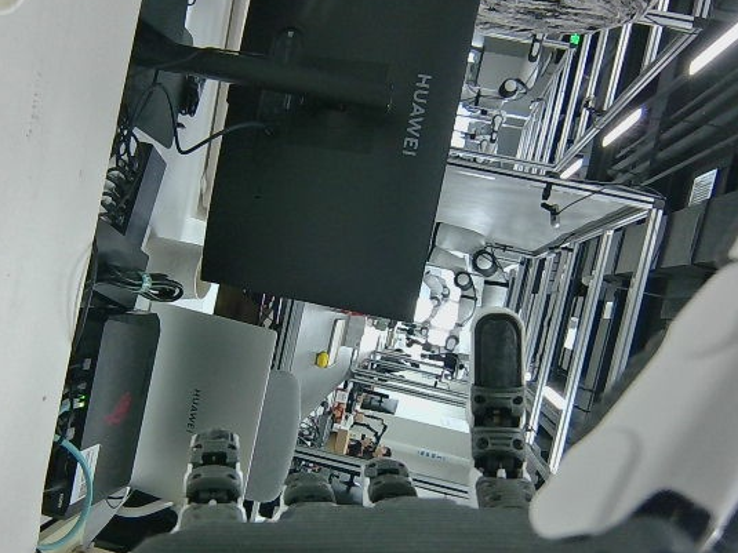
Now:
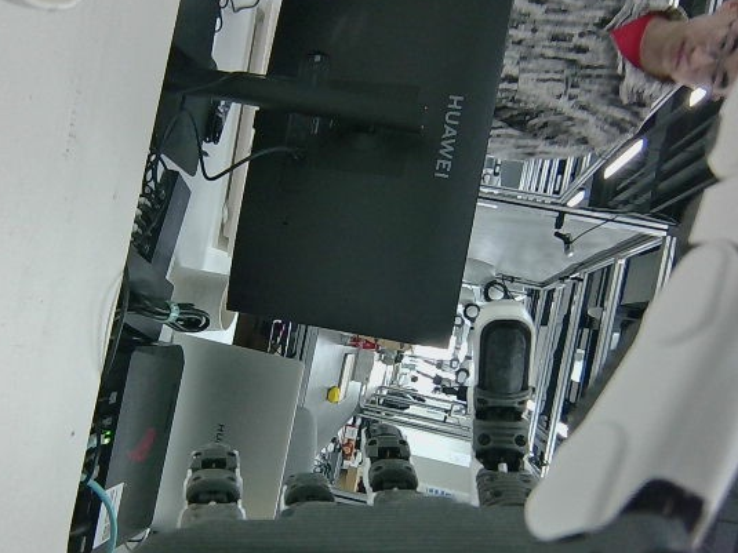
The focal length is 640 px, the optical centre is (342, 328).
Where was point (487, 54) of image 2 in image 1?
[453, 34]
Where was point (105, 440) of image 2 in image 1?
[79, 404]
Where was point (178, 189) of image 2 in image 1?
[152, 162]
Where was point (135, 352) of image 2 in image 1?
[109, 320]
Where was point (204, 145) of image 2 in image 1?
[180, 117]
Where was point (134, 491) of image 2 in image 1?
[111, 452]
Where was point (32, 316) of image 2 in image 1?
[0, 289]
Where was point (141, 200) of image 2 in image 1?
[113, 174]
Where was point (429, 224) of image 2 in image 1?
[394, 201]
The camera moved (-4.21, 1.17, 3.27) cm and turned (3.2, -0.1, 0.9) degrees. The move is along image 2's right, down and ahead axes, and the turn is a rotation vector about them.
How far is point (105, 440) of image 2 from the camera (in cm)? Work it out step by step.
Match in image 1: (79, 404)
Lens distortion: small
With the camera's turn undone = (79, 404) rotated by (-3.2, 0.1, -0.9) degrees = (80, 445)
Disparity in x = 80 - 105 = -25 px
Pixels from centre = 80 - 342 = -262 px
Depth = (focal length × move right - pixels from centre × move ahead) / disparity = (640 × (-4.21) - (-262) × 3.27) / (-25) = (-2694.4 - (-856.74)) / (-25) = -1837.66 / (-25) = 73.5 cm
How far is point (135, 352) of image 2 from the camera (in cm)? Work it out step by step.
Match in image 1: (109, 320)
Lens distortion: small
With the camera's turn undone = (109, 320) rotated by (-3.2, 0.1, -0.9) degrees = (110, 359)
Disparity in x = 110 - 135 = -25 px
Pixels from centre = 110 - 342 = -232 px
Depth = (focal length × move right - pixels from centre × move ahead) / disparity = (640 × (-4.21) - (-232) × 3.27) / (-25) = (-2694.4 - (-758.64)) / (-25) = -1935.76 / (-25) = 77.4 cm
